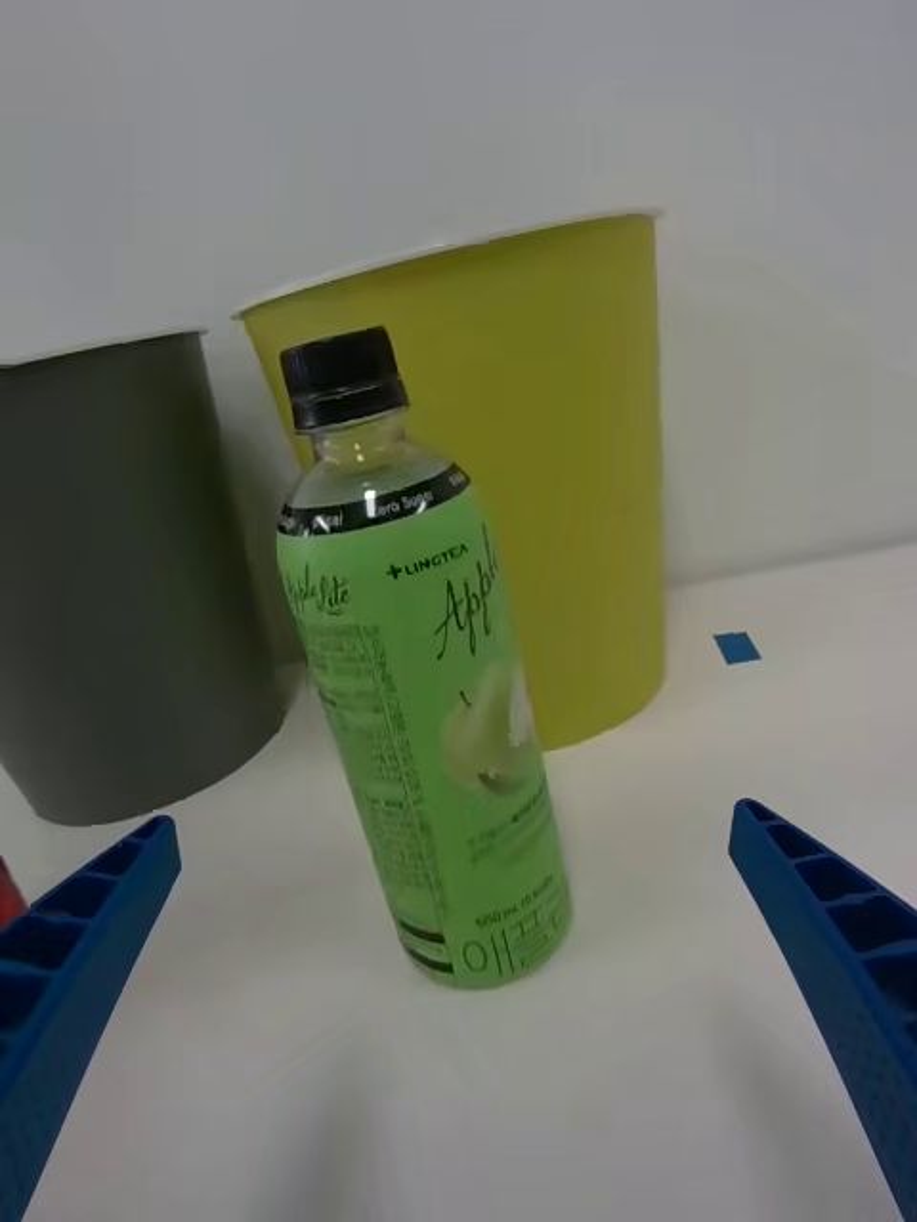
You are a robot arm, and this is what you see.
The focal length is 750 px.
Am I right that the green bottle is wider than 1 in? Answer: Yes.
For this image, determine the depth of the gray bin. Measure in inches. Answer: Around 14.4 in.
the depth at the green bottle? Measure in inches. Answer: Estimated at 7.5 in.
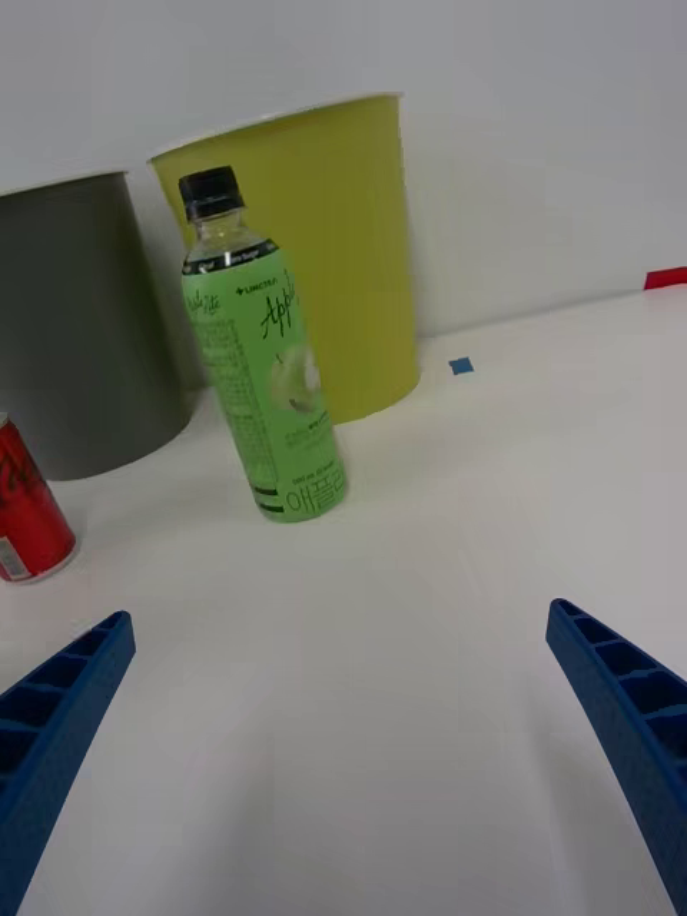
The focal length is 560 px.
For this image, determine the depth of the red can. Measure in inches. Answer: Around 14.1 in.
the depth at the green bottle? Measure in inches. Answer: Estimated at 11.5 in.
